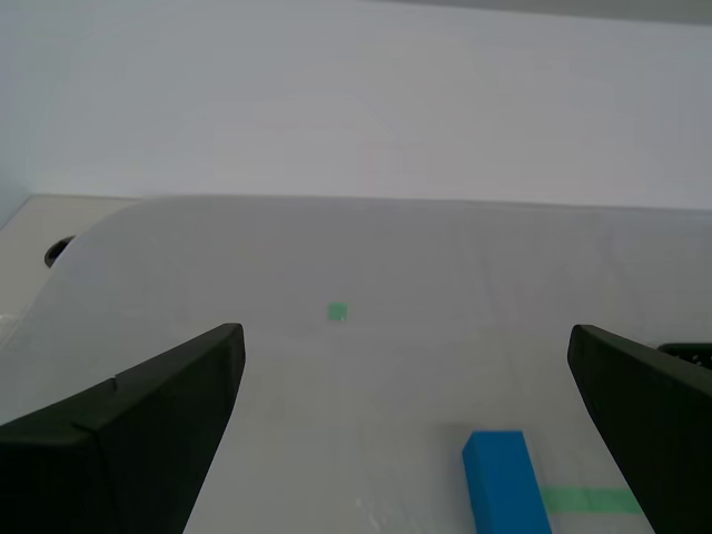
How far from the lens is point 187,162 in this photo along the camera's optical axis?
54.8 centimetres

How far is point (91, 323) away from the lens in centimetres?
43.0

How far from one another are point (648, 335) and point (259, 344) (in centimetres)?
39.8

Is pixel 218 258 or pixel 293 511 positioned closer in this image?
pixel 293 511

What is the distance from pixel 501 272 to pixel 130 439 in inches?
19.12

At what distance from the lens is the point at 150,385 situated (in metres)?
0.07

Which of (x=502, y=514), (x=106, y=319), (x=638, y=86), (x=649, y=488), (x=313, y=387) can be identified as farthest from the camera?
(x=638, y=86)

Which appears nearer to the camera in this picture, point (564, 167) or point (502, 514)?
point (502, 514)

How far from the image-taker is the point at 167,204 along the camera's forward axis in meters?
0.57

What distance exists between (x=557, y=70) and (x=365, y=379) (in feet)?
1.29

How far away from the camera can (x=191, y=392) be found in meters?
0.08

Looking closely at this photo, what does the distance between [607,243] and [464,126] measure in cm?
23.8

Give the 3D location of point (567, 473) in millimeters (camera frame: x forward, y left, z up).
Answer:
(356, -167, -166)

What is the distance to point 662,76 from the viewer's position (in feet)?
1.60

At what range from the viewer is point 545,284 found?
49.7cm

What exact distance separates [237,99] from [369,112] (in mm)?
152

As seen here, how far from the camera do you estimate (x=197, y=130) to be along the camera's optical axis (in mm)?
520

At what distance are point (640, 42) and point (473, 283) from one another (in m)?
0.31

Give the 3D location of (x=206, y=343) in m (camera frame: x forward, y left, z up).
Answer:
(0.091, 0.033, -0.015)

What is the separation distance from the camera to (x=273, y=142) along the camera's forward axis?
1.748 ft

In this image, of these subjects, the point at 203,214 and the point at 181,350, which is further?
the point at 203,214

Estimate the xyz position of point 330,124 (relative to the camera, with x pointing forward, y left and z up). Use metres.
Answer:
(0.519, 0.040, 0.174)

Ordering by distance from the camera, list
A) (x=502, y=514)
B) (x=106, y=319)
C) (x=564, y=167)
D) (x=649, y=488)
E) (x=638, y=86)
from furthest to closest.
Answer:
(x=564, y=167), (x=638, y=86), (x=106, y=319), (x=502, y=514), (x=649, y=488)
